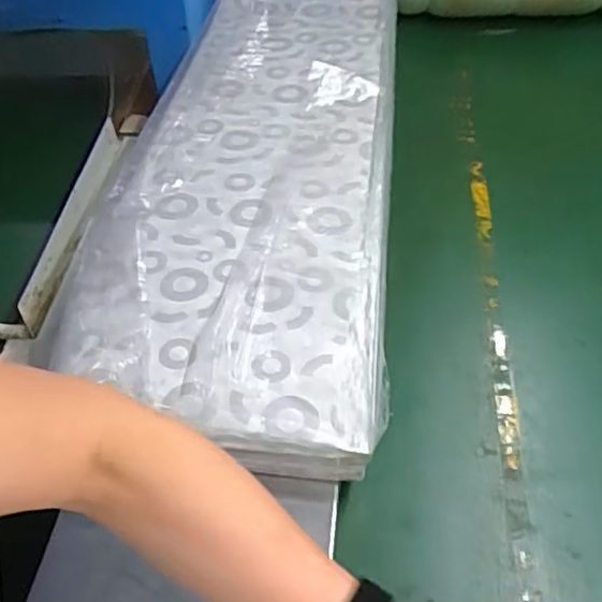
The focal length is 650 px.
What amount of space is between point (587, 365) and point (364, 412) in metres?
0.283

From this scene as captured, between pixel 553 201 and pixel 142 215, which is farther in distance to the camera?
pixel 553 201

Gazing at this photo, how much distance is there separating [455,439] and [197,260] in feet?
1.045

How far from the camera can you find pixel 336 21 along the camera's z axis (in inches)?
43.20

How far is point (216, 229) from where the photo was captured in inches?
28.66

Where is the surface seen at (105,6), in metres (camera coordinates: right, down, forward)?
(-0.302, -0.454, 1.013)

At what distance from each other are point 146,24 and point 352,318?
66.9cm

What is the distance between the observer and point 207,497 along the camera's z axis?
330 millimetres

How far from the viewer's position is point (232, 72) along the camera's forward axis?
0.971 metres

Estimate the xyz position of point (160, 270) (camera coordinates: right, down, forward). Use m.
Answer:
(-0.149, -0.031, 0.684)

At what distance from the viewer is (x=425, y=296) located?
76.1cm

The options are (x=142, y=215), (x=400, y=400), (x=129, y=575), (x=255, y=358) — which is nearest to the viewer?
(x=129, y=575)

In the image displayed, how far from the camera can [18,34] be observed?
103.9cm

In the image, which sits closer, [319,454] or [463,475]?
[319,454]

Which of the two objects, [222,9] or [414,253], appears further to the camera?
[222,9]

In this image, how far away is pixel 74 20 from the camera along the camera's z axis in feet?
3.384

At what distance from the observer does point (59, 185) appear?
1.400 meters

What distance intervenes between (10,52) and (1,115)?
0.932ft

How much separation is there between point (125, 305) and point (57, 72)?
0.740 meters

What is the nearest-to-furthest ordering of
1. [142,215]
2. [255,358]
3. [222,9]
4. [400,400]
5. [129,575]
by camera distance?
1. [129,575]
2. [255,358]
3. [400,400]
4. [142,215]
5. [222,9]

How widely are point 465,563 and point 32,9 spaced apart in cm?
99.7

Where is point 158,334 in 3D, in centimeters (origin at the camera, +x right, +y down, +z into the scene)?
(-13.8, 3.2, 62.2)

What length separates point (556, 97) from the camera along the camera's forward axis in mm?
1226
